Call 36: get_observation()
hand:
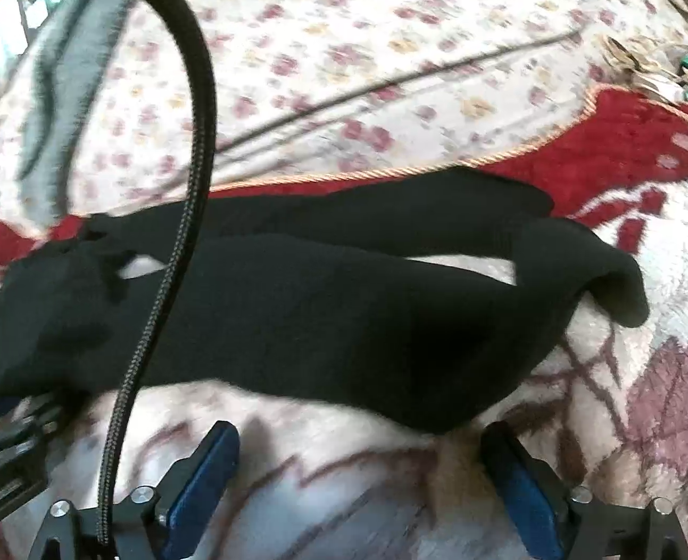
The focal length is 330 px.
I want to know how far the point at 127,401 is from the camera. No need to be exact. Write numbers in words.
Six centimetres.
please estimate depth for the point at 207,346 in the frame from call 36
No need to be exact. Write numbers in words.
Thirteen centimetres.
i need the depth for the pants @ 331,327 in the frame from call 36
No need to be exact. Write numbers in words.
Thirteen centimetres.
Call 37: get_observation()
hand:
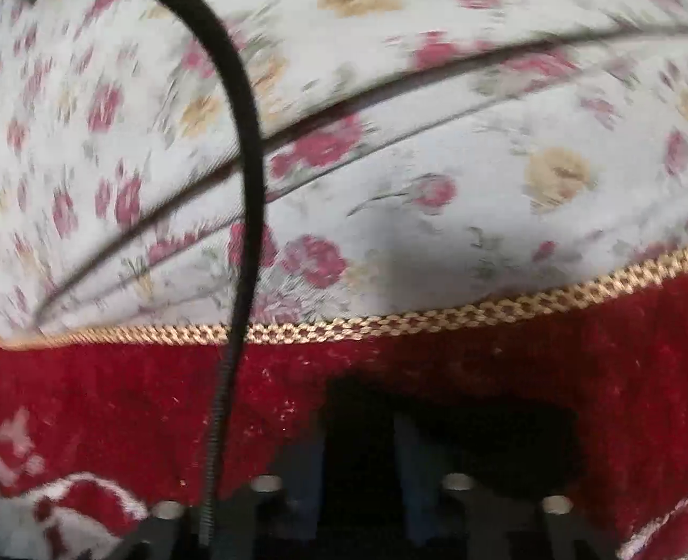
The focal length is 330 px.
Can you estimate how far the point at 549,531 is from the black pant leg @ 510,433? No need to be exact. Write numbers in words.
Five centimetres.
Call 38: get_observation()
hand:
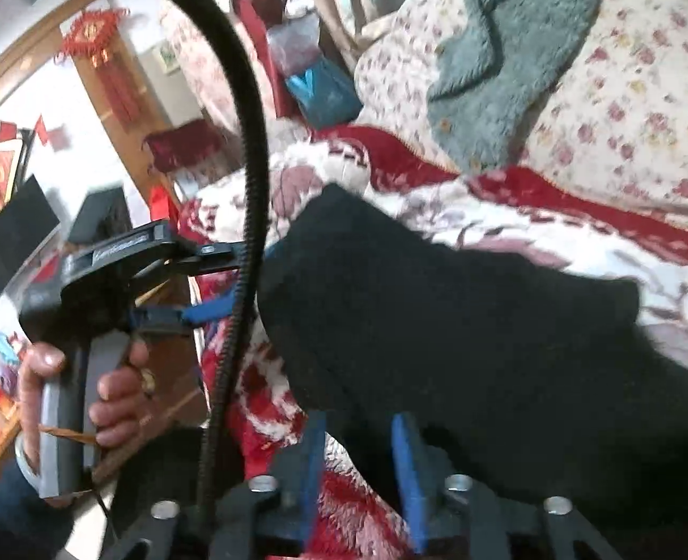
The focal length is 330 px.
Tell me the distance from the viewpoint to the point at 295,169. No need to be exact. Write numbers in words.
Sixty-three centimetres.
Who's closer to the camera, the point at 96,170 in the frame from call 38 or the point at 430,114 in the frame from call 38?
The point at 430,114 in the frame from call 38.
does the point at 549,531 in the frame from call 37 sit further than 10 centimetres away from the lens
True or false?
False.
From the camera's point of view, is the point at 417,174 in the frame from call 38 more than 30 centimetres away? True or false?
True.
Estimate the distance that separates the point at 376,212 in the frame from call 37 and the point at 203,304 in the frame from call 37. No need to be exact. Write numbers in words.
Ten centimetres.
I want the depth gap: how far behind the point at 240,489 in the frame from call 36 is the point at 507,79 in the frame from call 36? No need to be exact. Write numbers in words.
Fourteen centimetres.
